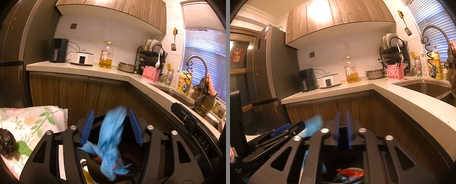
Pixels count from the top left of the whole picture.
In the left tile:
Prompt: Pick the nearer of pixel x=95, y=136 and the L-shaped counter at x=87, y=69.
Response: Pixel x=95, y=136.

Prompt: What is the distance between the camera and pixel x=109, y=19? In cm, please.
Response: 92 cm.

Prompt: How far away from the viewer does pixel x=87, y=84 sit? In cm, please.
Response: 69 cm.

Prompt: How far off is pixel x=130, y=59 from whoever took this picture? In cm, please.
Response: 126 cm.

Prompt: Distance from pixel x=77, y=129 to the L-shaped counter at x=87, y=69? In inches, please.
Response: 24 in.

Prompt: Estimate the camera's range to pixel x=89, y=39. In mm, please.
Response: 1009 mm.

